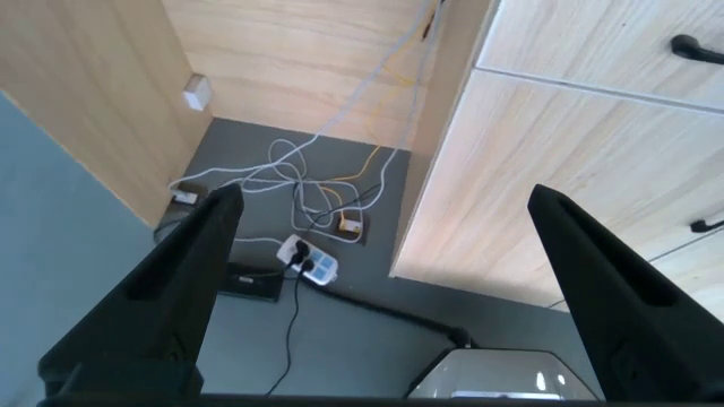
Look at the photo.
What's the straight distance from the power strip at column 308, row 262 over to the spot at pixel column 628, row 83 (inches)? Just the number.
32.4
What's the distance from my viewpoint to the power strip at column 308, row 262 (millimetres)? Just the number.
1045
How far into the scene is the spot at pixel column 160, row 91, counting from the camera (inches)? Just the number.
38.7
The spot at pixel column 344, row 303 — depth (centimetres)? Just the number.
102.9
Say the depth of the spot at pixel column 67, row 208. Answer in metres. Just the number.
1.093
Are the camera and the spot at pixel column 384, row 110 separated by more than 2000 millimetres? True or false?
false
